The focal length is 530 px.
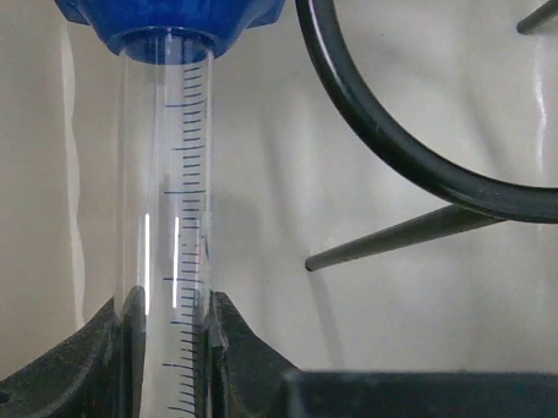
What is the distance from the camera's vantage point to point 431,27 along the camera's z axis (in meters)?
0.215

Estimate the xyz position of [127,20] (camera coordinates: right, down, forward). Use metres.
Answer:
(-0.029, -0.036, 0.099)

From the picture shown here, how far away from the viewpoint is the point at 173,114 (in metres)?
0.106

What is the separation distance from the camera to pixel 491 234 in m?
0.217

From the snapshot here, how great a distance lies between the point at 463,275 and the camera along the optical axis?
0.216 m

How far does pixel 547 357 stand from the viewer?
220mm

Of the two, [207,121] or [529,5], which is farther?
[529,5]

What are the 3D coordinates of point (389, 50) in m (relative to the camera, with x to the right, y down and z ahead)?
(0.041, -0.060, 0.213)

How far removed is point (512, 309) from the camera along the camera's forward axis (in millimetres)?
218

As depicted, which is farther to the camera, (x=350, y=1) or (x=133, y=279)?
(x=350, y=1)

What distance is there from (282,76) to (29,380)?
156mm

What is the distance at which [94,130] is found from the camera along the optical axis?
0.202 m

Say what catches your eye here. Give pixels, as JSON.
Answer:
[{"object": "black wire tripod ring", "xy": [450, 182]}, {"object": "clear blue-capped tube", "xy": [167, 225]}]

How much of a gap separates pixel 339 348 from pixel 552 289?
0.274 feet

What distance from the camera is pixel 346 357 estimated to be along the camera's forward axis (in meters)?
0.213

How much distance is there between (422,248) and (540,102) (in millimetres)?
70

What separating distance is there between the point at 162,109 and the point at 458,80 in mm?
145

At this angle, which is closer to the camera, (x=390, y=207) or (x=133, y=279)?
(x=133, y=279)
